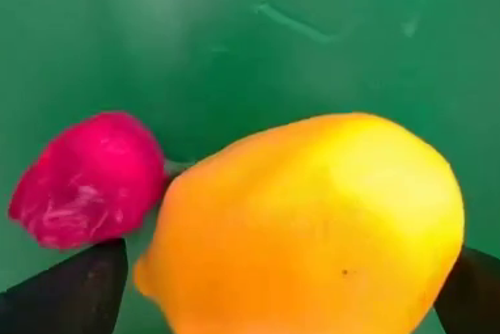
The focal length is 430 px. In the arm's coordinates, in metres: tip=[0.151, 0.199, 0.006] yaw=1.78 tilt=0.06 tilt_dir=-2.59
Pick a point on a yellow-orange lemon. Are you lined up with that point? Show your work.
Yellow-orange lemon: pixel (306, 244)
Where the gripper would land: (288, 262)
Offset right in the image ≈ 0.000 m
Offset up in the image ≈ 0.018 m
Image right, in the arm's axes = (cos(yaw), sin(yaw)) = (cos(1.78), sin(1.78)) = (-0.208, 0.978)
Image up, in the arm's axes = (-sin(yaw), cos(yaw)) = (-0.978, -0.208)
Move = offset right · image right + offset up · image up = 0.000 · (-0.208, 0.978) + 0.018 · (-0.978, -0.208) = (-0.018, -0.004) m
New position = tip + move = (0.151, 0.199) + (-0.018, -0.004) = (0.133, 0.195) m
Distance to move = √((-0.018)² + (-0.004)²) = 0.018 m
Lined up (within 0.02 m)? 0.018 < 0.02, so yes
